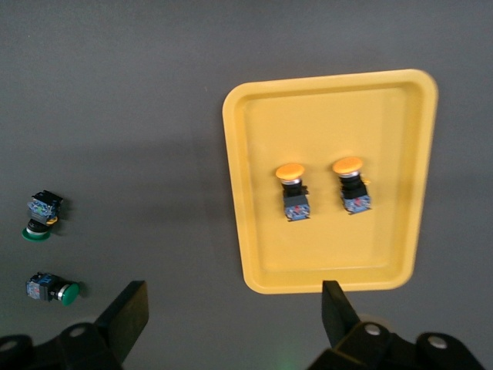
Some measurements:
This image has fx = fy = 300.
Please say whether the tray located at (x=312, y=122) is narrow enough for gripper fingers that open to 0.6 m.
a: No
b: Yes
b
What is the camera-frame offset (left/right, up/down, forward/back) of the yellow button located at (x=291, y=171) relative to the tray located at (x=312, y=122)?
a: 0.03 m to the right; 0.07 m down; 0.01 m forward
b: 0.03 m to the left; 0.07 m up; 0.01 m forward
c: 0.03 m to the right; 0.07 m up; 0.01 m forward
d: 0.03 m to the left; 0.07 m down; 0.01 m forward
d
